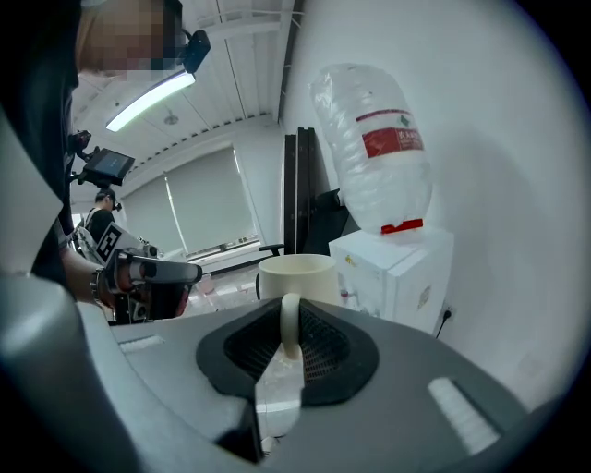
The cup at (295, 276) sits 0.1 metres from the camera.
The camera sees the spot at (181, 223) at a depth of 2.6 metres.
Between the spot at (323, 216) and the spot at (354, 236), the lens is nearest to the spot at (354, 236).
